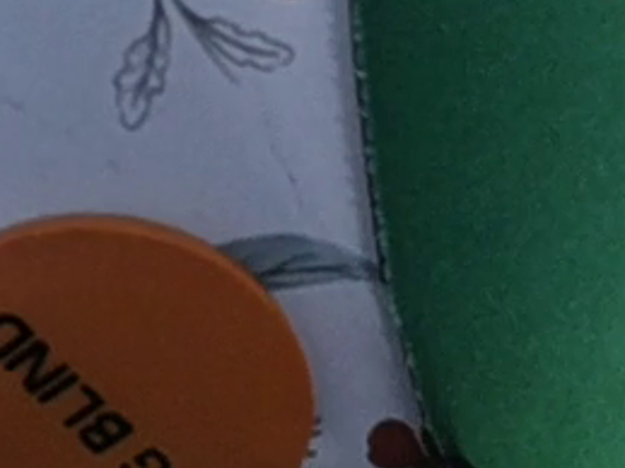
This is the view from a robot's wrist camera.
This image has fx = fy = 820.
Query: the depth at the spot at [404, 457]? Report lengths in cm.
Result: 10.2 centimetres
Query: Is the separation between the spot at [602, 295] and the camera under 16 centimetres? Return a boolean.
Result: true
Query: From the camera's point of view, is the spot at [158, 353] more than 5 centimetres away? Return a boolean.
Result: true
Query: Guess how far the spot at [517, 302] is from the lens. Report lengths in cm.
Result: 9.4 centimetres
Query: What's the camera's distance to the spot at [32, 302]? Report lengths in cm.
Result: 8.3 centimetres
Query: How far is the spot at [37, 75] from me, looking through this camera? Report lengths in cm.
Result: 7.7 centimetres
